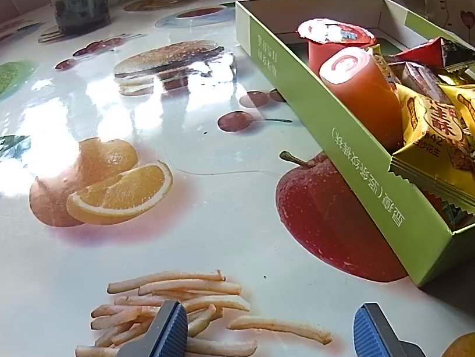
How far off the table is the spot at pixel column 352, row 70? 4.9 cm.
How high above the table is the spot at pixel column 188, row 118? 0.0 cm.
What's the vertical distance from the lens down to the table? 12.2 cm.
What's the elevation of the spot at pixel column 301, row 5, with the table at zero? 3.1 cm.
